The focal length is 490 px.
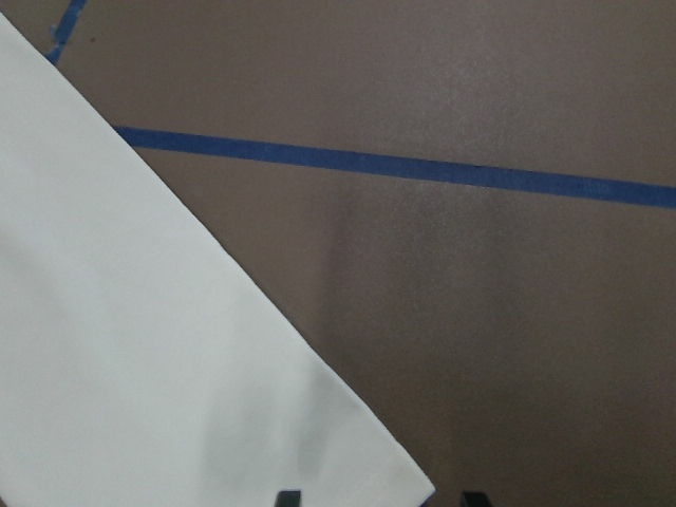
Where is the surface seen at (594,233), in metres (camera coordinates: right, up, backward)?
(0.103, 0.007, -0.197)

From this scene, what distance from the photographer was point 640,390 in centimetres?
17.6

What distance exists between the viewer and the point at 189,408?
187 mm

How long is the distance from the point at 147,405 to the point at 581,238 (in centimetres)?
18.4

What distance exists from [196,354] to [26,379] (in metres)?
0.07

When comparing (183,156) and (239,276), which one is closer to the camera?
(239,276)

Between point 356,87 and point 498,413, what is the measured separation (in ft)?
0.51

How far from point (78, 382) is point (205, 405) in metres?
0.05

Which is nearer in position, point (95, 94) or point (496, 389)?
point (496, 389)

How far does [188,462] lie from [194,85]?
174mm

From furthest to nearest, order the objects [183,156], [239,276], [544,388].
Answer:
[183,156]
[239,276]
[544,388]

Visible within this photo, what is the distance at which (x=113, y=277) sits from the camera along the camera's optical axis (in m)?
0.21

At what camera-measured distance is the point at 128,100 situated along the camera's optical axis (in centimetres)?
24.5

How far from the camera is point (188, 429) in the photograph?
0.604ft

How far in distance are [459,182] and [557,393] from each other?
0.09m

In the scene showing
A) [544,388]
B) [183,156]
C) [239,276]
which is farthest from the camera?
[183,156]

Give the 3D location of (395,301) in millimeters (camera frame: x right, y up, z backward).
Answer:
(23, -20, -196)

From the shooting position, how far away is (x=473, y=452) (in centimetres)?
17.5

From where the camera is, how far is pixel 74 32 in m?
0.27

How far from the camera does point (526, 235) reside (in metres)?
0.20

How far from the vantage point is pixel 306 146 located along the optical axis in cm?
22.5

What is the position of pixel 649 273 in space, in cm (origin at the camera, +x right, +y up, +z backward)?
(12.0, -0.8, -18.9)

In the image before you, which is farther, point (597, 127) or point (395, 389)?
point (597, 127)
